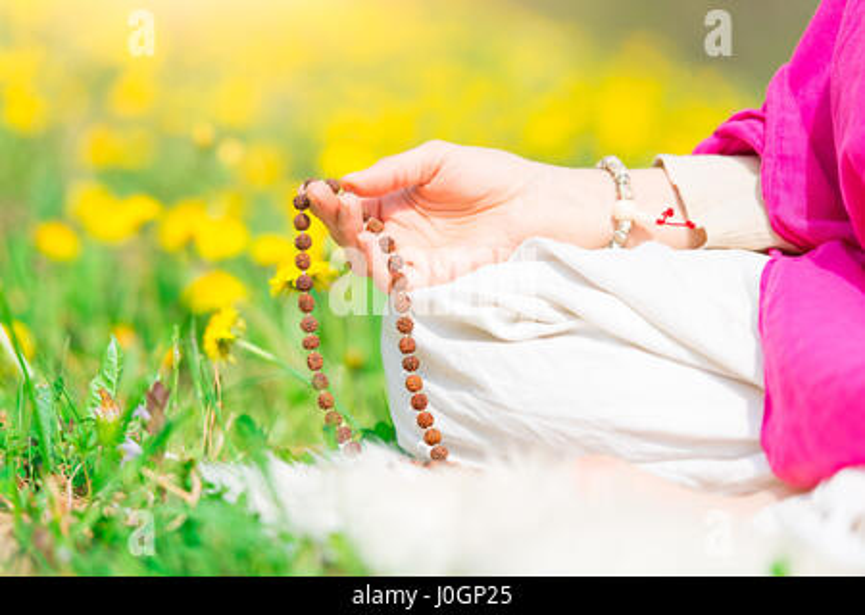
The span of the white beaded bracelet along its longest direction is 6.4 cm.
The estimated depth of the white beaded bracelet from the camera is 104.9 cm.
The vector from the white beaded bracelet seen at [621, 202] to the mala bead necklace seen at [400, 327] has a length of 19.6 cm.
